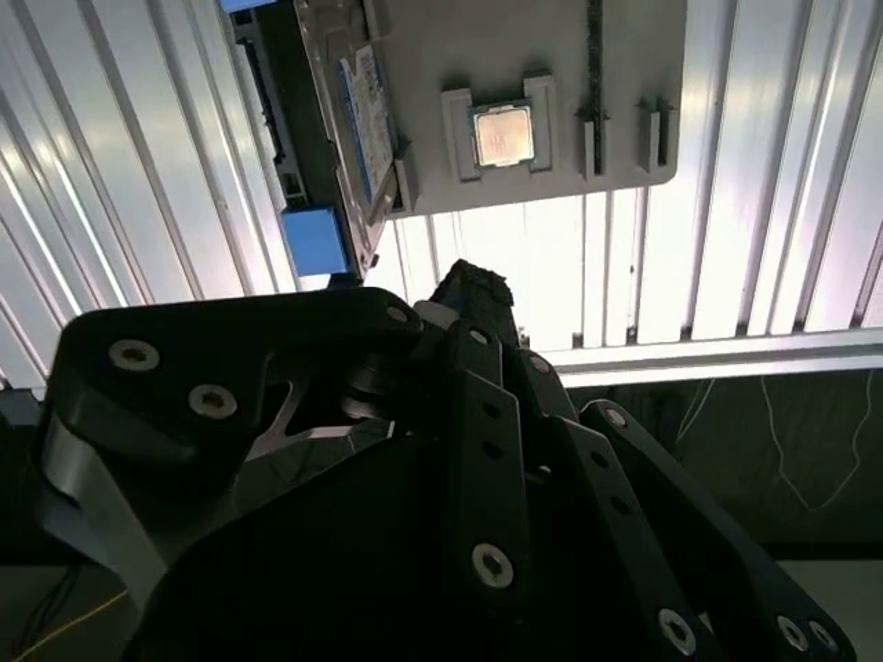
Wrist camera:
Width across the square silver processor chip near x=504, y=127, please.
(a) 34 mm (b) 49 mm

a

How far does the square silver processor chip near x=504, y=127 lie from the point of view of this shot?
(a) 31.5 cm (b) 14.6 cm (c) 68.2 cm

a

